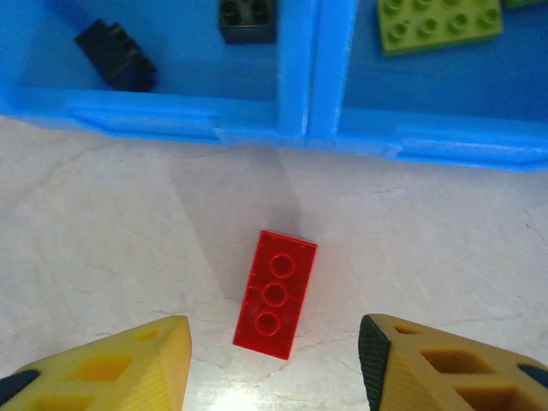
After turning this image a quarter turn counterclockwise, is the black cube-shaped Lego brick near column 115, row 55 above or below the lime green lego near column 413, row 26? below
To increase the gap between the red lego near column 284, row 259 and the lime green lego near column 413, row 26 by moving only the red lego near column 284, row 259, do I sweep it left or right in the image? left
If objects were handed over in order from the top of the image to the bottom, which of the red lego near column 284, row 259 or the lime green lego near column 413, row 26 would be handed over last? the red lego
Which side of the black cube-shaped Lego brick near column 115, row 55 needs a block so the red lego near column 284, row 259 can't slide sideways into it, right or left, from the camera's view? right
